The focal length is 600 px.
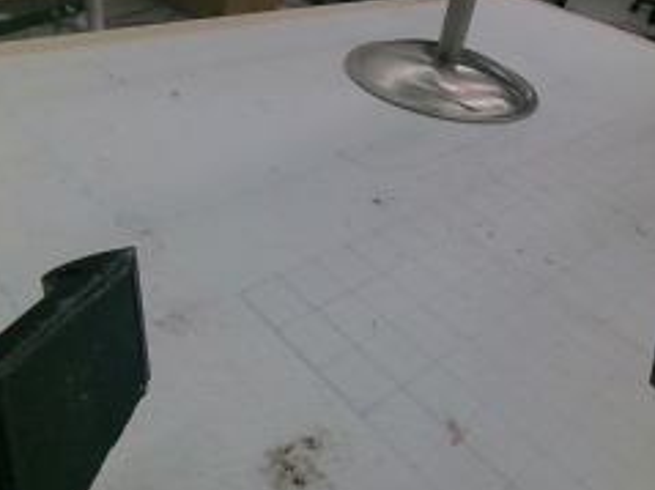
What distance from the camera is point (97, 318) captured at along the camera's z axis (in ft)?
0.267

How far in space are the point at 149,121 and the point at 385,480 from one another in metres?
0.245

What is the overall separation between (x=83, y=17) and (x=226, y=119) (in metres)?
1.946

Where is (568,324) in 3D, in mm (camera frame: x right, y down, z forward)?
(103, 34, 251)

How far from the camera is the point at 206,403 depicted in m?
0.195

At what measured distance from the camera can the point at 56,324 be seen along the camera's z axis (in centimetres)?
7.1

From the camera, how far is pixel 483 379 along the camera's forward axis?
0.722 ft

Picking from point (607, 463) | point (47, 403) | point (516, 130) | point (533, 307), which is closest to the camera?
point (47, 403)

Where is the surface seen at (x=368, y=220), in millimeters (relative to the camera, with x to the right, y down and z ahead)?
(20, -12, 292)

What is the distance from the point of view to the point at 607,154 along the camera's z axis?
0.394m

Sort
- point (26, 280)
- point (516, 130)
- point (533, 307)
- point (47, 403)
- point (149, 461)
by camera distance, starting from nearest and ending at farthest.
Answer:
point (47, 403)
point (149, 461)
point (26, 280)
point (533, 307)
point (516, 130)

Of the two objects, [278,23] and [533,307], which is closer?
[533,307]

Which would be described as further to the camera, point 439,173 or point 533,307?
point 439,173

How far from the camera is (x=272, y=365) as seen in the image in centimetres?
21.2

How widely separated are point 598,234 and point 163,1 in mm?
2352

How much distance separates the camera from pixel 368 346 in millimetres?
226

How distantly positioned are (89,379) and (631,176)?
1.237 ft

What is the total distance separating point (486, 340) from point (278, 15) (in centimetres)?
39.5

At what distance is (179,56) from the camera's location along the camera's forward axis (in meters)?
0.422

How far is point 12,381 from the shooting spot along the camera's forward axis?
61 mm

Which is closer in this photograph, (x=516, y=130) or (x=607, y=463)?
(x=607, y=463)

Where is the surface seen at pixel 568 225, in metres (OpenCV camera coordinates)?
(0.129, -0.010, 0.315)

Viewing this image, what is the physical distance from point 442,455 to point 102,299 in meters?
0.142
